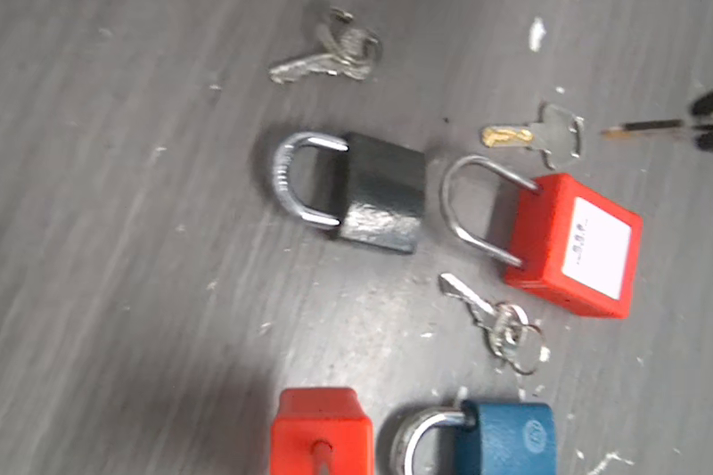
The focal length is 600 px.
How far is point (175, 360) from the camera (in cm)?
16.6
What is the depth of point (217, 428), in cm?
17.0
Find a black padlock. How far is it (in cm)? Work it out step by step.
Location: (381, 189)
Edges: (336, 236), (359, 135)
Size in the image = sqrt((359 - 336)**2 + (236 - 135)**2) = 104 px
Actual size ~ 3.0 cm
Distance = focal length * actual size / size in the image = 600 * 3.0 / 104 = 17.3 cm
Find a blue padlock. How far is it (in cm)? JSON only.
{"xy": [506, 434], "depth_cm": 20.0}
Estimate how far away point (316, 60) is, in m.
0.190
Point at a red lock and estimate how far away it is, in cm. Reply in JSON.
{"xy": [571, 256], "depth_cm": 21.0}
